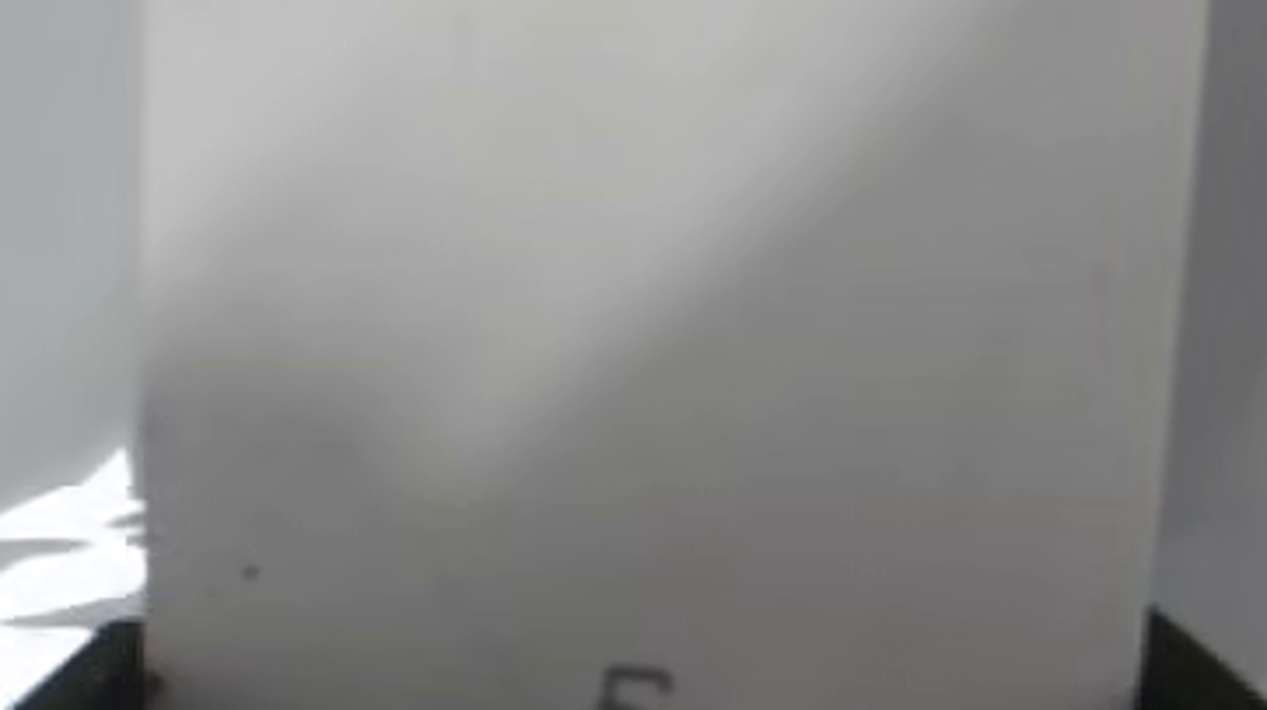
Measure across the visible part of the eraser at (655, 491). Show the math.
Actual size ≈ 5.9 cm
Edges: (141, 480), (1156, 502)
Size in pixels = sqrt((1156 - 141)^2 + (502 - 480)^2) = 1015 px
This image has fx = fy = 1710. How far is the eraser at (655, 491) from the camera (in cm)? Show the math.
Depth = focal length * actual size / size in pixels = 1710 * 5.9 / 1015 = 9.9 cm
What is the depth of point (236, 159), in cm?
9.8
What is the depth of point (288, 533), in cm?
10.0
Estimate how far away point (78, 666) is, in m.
0.107
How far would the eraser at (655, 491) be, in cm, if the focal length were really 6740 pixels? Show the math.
Depth = focal length * actual size / size in pixels = 6740 * 5.9 / 1015 = 39.2 cm
